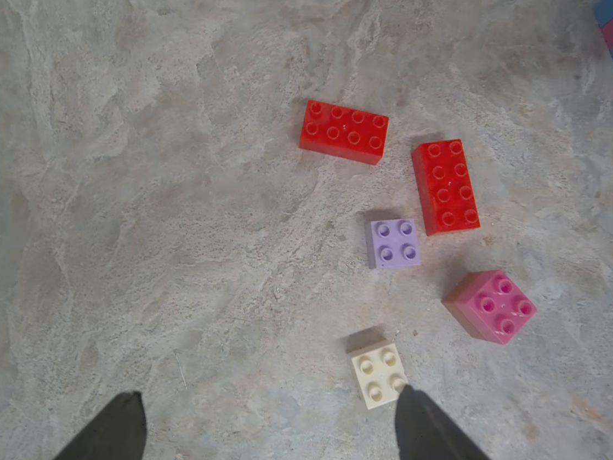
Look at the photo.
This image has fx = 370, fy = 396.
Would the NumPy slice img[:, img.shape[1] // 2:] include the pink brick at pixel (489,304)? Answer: yes
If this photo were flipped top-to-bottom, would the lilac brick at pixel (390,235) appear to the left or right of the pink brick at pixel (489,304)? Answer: left
